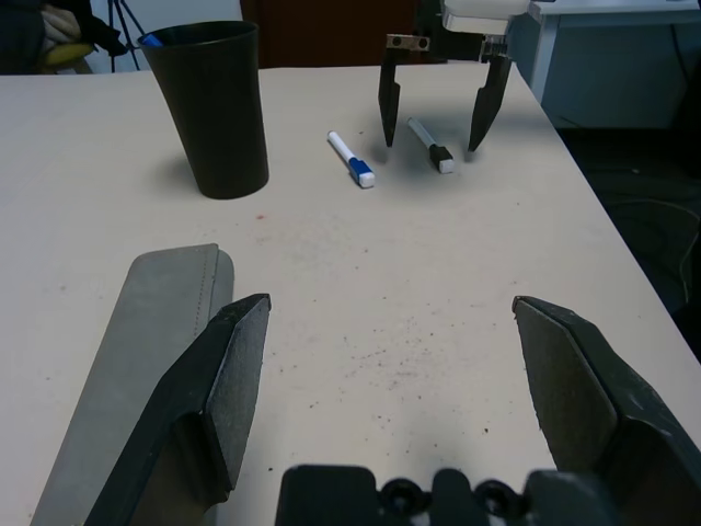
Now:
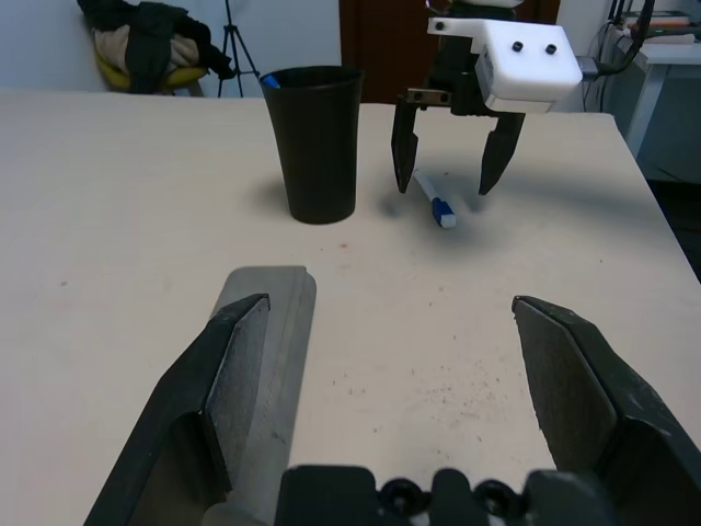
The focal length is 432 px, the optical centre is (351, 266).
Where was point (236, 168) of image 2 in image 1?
[133, 147]
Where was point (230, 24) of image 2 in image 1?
out of view
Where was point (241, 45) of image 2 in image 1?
[130, 16]
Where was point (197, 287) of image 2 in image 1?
[99, 282]
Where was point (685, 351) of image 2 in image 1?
[600, 279]
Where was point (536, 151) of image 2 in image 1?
[447, 103]
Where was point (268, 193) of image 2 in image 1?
[171, 171]
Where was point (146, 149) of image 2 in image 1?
[23, 136]
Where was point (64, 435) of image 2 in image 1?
out of view
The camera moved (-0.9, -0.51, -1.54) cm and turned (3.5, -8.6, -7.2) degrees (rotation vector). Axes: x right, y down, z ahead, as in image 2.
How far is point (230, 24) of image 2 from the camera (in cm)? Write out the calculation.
Match in image 1: out of view, so can't triangulate
Estimated depth ≈ 203.9 cm
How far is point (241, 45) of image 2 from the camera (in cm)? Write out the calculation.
Match in image 1: (130, 16)
Lens distortion: small
With the camera's turn undone = (130, 16) rotated by (-3.5, 8.6, 7.2) degrees = (240, 43)
Shift in y = 43 - 45 = -2 px, too small to triangulate
Estimated depth ≈ 210.5 cm
